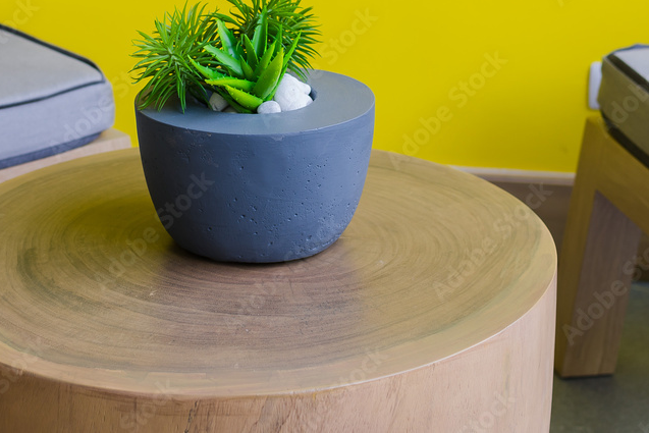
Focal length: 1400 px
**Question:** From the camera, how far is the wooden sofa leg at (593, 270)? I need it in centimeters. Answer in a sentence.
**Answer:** It's 168.1 centimetres away.

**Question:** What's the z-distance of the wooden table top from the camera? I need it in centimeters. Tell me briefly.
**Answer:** Approximately 111.3 centimetres.

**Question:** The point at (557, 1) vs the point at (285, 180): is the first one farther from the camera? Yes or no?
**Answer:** yes

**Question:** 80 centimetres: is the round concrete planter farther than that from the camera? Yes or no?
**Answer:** yes

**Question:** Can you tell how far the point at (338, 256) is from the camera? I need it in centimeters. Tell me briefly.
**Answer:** Looks like 120.9 centimetres.

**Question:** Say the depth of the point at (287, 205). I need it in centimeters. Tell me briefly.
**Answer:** Looks like 116.1 centimetres.

